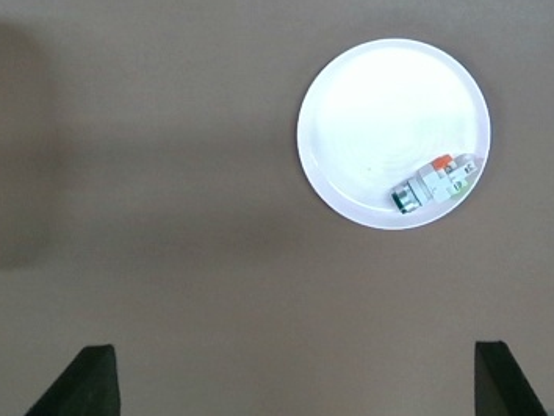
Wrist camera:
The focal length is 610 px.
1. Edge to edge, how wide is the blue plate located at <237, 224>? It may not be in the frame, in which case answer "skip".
skip
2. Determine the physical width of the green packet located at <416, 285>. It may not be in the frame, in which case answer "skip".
skip
3. Is the white plate located at <365, 122>'s width under 80 millimetres? It may not be in the frame, in which case answer "skip".
no
